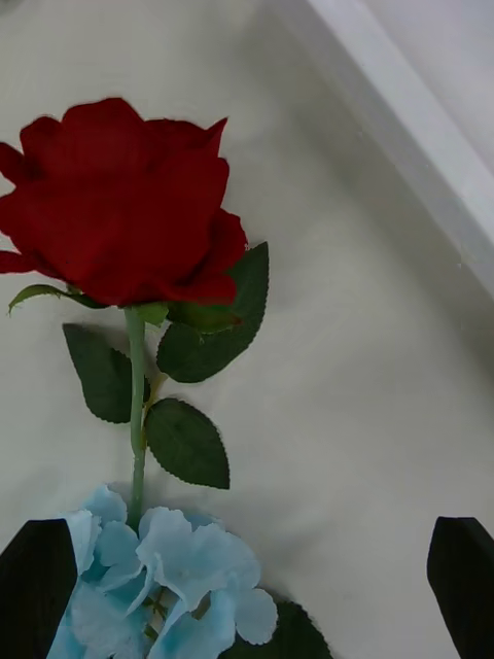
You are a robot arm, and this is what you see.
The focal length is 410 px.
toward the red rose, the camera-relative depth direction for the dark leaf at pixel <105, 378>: closer
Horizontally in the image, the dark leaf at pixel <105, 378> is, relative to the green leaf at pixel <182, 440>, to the left.
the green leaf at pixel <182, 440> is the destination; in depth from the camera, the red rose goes farther
